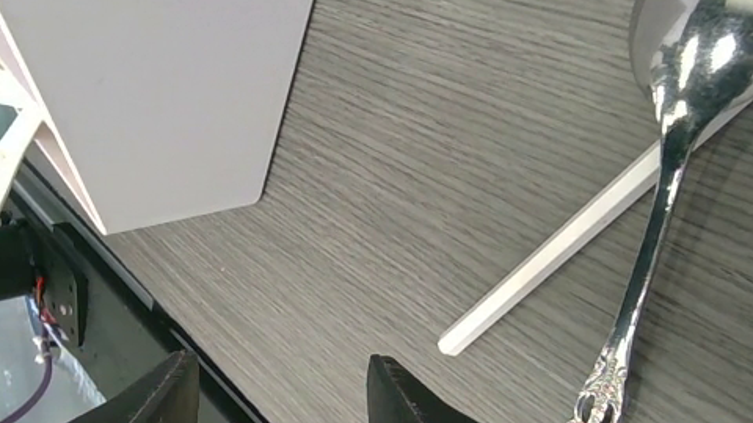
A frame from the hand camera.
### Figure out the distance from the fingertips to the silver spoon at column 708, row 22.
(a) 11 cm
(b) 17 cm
(a) 11 cm

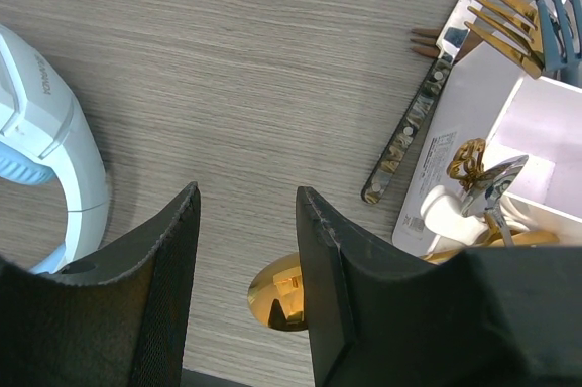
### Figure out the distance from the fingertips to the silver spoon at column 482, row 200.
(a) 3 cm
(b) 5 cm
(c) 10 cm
(c) 10 cm

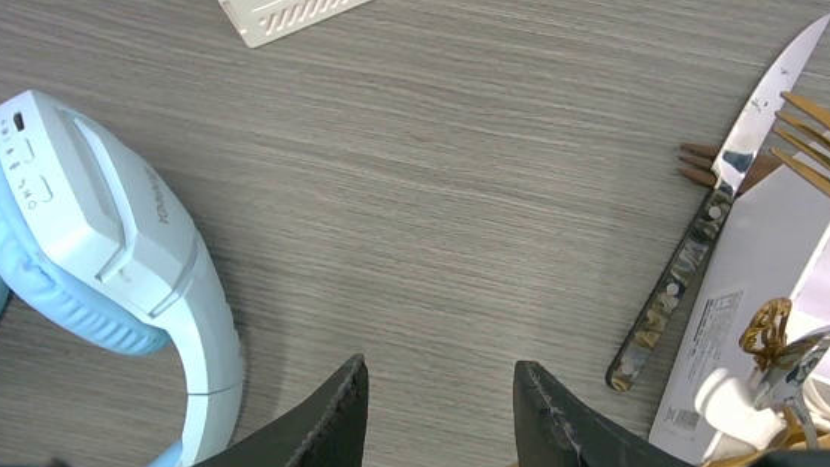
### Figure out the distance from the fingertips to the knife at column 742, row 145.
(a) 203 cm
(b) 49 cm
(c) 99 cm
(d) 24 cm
(d) 24 cm

